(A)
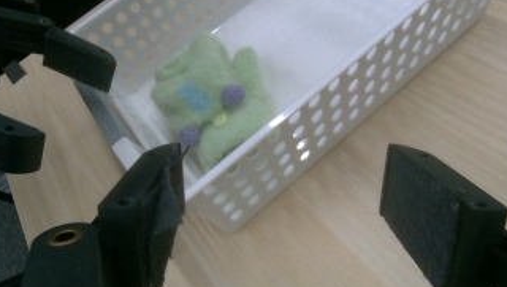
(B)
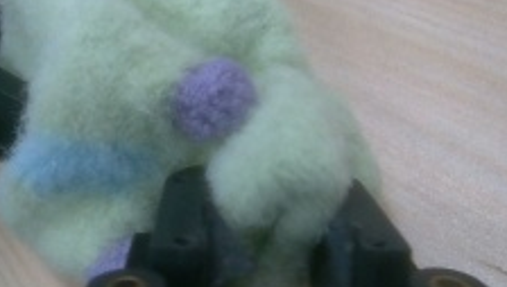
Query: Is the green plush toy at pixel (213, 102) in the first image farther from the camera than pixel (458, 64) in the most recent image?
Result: Yep
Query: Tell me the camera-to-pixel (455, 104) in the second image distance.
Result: About 12 centimeters
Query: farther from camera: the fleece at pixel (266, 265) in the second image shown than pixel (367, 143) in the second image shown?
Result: Nope
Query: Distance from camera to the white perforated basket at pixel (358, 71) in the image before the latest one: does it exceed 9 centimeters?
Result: Yep
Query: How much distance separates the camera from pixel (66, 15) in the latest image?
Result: About 9 centimeters
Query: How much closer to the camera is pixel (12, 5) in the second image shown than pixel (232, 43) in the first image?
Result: 24 centimeters
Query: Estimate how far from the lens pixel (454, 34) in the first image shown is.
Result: About 25 centimeters
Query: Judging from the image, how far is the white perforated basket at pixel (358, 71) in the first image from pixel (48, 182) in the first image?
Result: About 29 centimeters
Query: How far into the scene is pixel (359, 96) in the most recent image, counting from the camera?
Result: About 13 centimeters
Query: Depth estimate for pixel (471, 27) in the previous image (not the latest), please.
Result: About 27 centimeters
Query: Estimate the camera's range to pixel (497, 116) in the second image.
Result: About 12 centimeters
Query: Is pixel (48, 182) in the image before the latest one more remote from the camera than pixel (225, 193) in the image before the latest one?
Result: Yep
